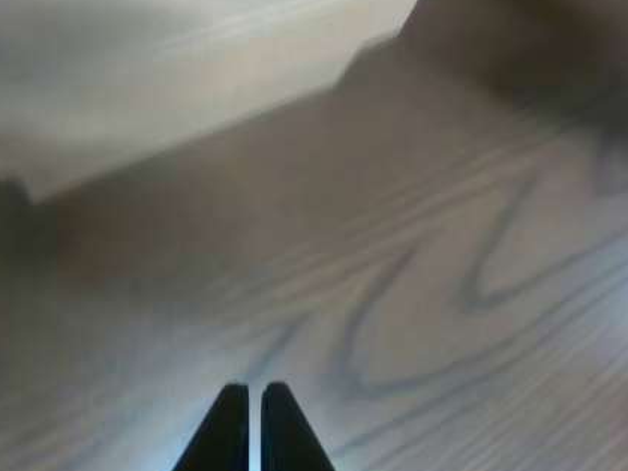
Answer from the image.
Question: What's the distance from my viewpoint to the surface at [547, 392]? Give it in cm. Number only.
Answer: 31.3

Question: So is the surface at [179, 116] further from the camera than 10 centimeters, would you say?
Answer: yep

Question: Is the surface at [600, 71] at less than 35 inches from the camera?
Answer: yep

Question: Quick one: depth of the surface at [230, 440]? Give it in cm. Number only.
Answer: 6.8

